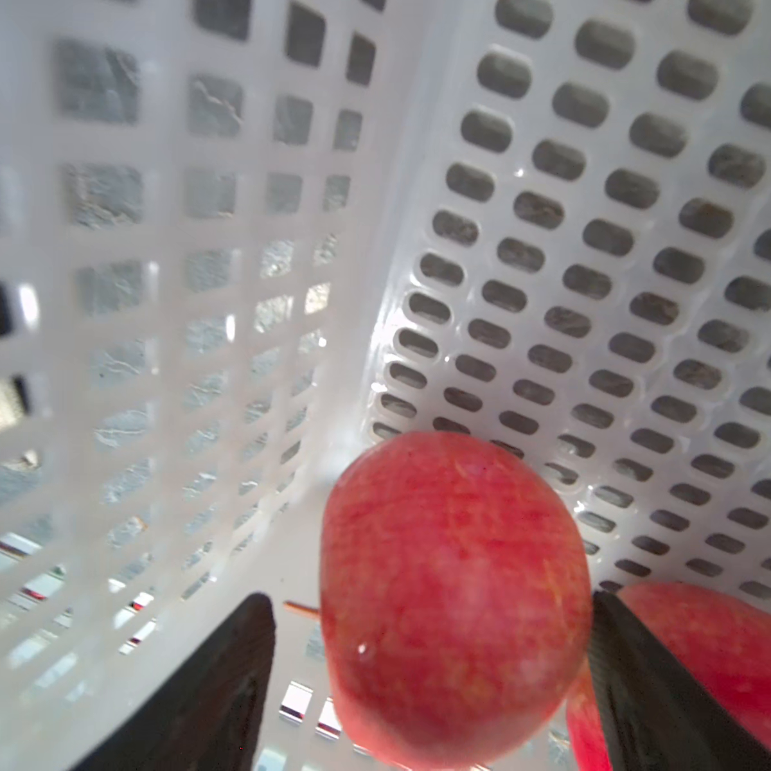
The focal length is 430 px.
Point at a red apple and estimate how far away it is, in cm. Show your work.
Pixel: (454, 535)
Edges: (320, 601), (590, 601)
Span in the image = 590 - 320 = 270 px
Physical span: about 4.9 cm
Depth = focal length * physical span / span in the image = 430 * 4.9 / 270 = 7.8 cm
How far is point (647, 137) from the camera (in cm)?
8.4
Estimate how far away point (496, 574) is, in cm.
7.1
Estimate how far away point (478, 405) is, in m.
0.12
